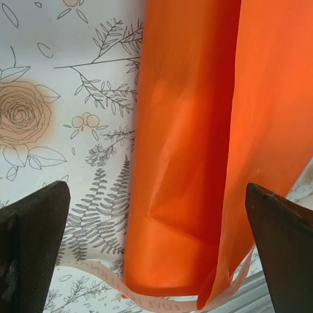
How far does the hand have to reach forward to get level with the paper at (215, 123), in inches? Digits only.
2.4
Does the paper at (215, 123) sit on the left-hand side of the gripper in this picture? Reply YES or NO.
NO
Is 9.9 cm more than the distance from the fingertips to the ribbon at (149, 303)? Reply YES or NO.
NO
